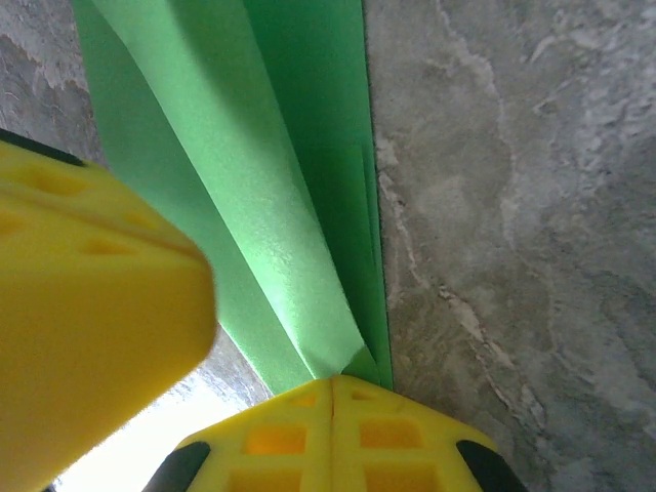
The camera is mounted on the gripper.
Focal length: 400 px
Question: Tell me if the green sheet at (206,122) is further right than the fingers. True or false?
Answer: False.

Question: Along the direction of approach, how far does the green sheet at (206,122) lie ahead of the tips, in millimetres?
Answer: Approx. 24 millimetres.

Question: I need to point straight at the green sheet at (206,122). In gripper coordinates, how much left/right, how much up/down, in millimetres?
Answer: Left 29 millimetres, up 59 millimetres.

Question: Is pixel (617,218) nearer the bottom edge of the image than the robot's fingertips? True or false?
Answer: False.

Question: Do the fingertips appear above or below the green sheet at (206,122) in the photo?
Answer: Below.

